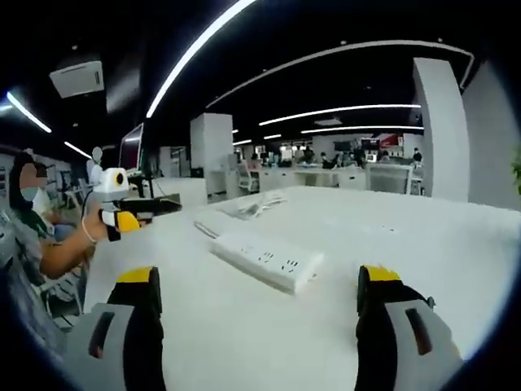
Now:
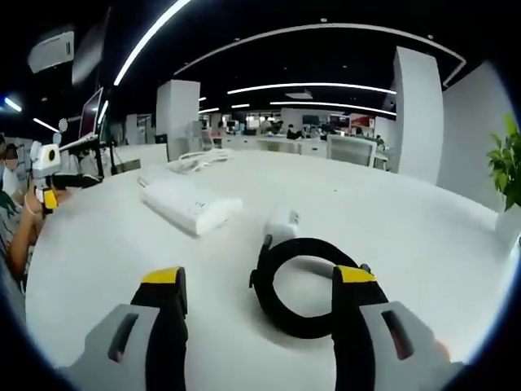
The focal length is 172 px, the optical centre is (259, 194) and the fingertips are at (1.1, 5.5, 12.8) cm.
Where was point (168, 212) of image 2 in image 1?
[256, 269]
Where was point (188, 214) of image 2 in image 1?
[283, 273]
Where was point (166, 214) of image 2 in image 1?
[252, 270]
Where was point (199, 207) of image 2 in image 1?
[293, 265]
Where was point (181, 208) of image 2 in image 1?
[273, 266]
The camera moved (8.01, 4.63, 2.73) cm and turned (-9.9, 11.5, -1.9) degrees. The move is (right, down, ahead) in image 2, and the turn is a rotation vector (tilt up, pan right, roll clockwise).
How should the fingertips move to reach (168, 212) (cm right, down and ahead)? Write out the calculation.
Same point in image 1: (256, 269)
Lens distortion: too large to triangulate
Depth ≈ 24.6 cm
Right of the camera ≈ -14.4 cm
Down from the camera ≈ 2.8 cm
From the fingertips = (right, down, depth) - fingertips = (-14.4, 2.8, 24.6) - (1.1, 5.5, 12.8) = (-15.5, -2.7, 11.8) cm
Between the fingers? no
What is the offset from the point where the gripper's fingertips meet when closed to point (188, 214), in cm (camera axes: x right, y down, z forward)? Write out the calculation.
Same point in image 1: (283, 273)
Lens distortion: too large to triangulate
Depth ≈ 22.0 cm
Right of the camera ≈ -9.7 cm
Down from the camera ≈ 2.7 cm
From the fingertips = (right, down, depth) - fingertips = (-9.7, 2.7, 22.0) - (1.1, 5.5, 12.8) = (-10.8, -2.8, 9.2) cm
Between the fingers? no
